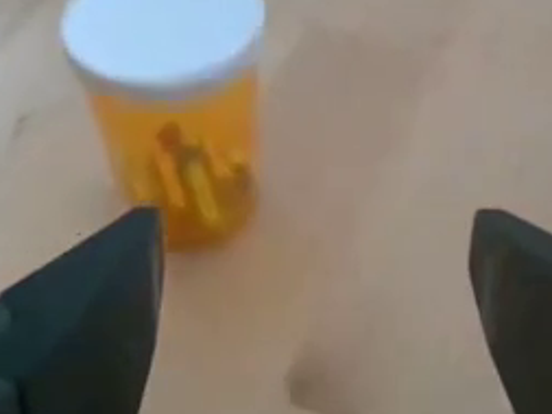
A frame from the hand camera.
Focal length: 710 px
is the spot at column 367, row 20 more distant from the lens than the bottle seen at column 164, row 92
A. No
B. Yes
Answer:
B
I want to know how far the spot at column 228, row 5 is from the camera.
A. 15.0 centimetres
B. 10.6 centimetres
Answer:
A
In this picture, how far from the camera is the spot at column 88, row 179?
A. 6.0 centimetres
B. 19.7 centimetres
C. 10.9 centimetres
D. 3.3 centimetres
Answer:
B
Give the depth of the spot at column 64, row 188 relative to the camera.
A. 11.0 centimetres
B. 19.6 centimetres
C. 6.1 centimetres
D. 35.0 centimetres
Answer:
B
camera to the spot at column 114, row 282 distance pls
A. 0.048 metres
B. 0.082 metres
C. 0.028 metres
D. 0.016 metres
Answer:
B
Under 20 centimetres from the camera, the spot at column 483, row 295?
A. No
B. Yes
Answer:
B
